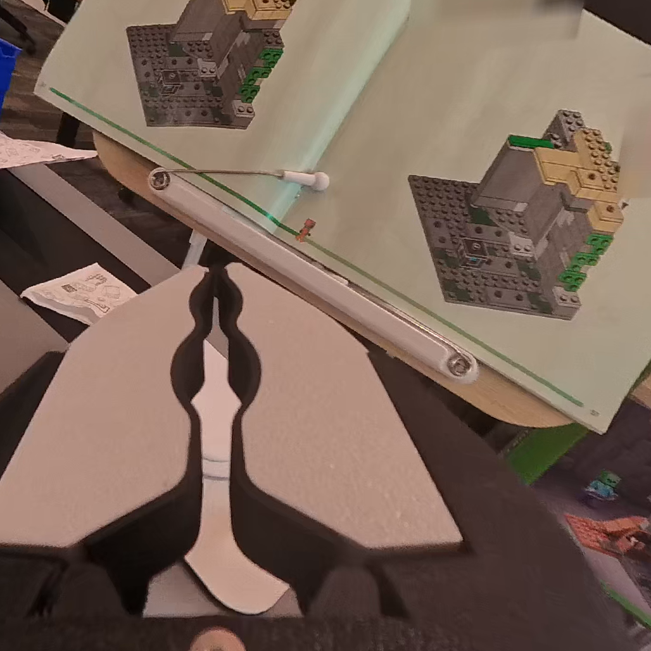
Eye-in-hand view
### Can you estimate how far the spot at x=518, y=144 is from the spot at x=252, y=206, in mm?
Roughly 140 mm

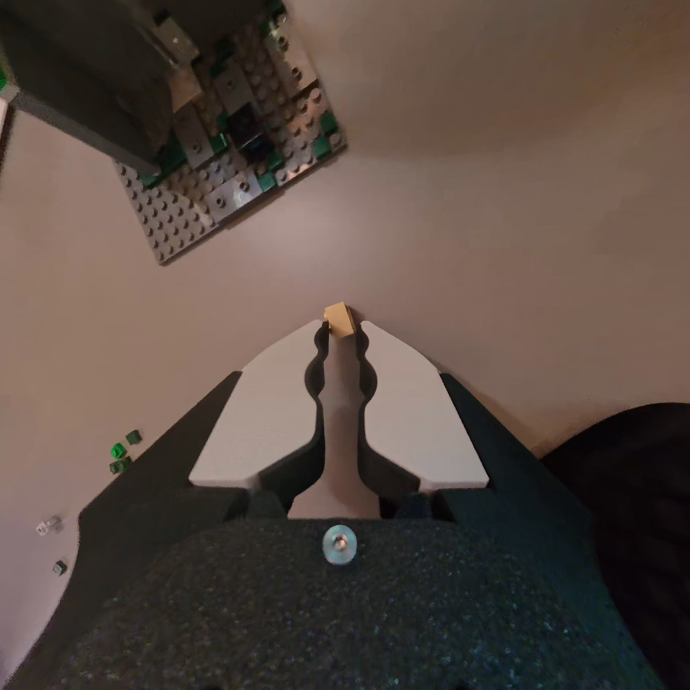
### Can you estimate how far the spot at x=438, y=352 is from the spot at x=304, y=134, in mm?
Roughly 130 mm

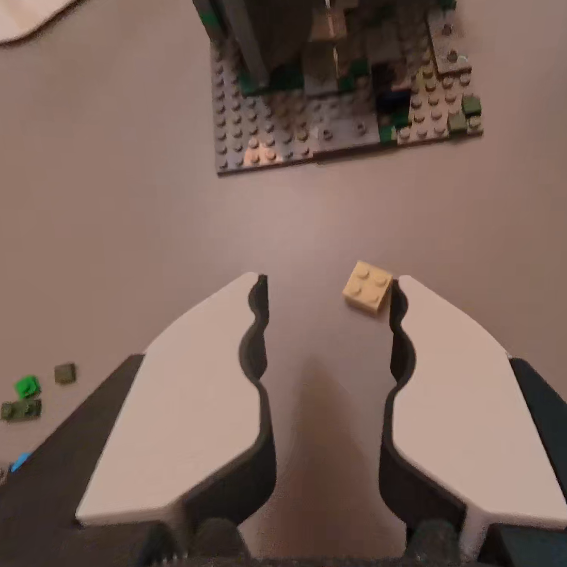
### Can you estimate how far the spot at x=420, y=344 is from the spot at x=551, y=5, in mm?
Roughly 216 mm

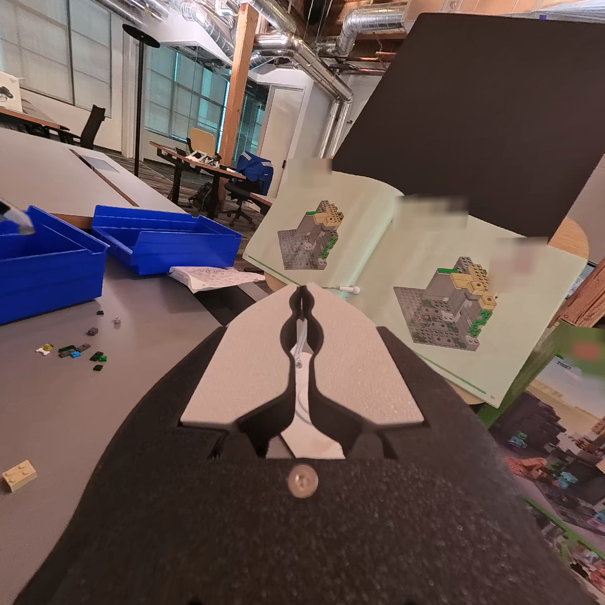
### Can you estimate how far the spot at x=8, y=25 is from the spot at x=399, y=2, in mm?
Roughly 6585 mm

